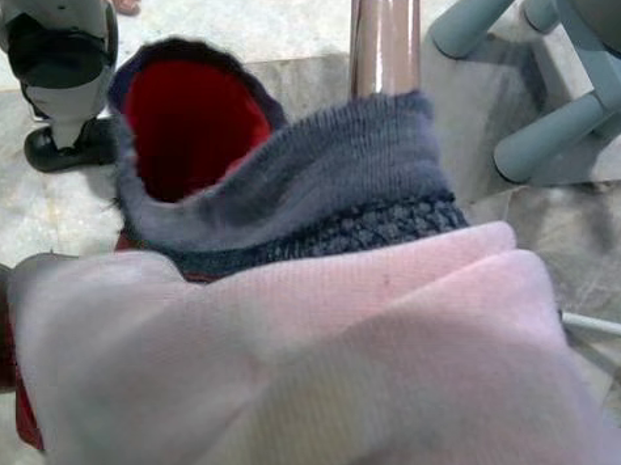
Question: Which is nearest the camera out of pixel (x=28, y=33) and pixel (x=488, y=110)?
Answer: Pixel (x=28, y=33)

Question: Judging from the image, how far is pixel (x=595, y=85) from pixel (x=39, y=129) (mm)?
Answer: 774 mm

Question: From the camera's point of view, which is nearer: pixel (x=59, y=110) or pixel (x=595, y=85)?
Answer: Pixel (x=59, y=110)

Question: the depth at pixel (x=599, y=239) (mm)?
Answer: 991 mm

